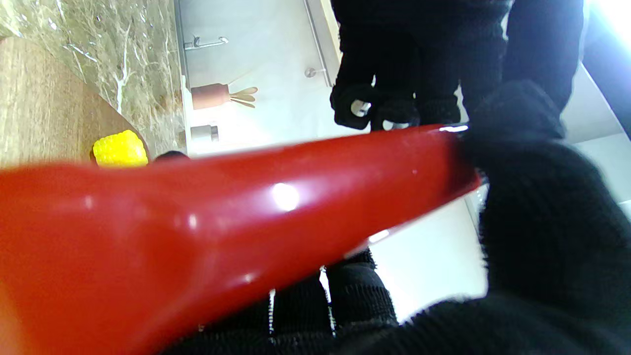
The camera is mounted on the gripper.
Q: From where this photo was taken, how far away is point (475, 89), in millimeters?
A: About 154 millimeters.
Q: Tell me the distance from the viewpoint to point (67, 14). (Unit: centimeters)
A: About 27.2 centimeters.
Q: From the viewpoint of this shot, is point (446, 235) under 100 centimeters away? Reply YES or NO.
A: YES.
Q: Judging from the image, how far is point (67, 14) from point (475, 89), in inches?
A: About 15.0 inches.
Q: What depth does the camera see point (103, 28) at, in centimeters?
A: About 33.8 centimeters.
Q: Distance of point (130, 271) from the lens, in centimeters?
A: About 4.8 centimeters.
